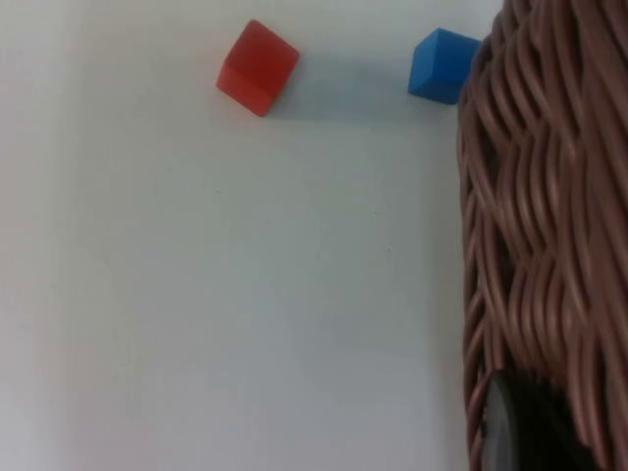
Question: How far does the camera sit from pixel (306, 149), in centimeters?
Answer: 32.6 cm.

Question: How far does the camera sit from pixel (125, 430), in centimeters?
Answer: 27.6 cm.

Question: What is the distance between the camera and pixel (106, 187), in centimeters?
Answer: 28.8 cm.

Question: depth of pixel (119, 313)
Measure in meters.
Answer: 0.282 m.

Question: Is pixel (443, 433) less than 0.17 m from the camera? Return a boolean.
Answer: False

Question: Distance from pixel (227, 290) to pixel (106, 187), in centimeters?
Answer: 7.6 cm.

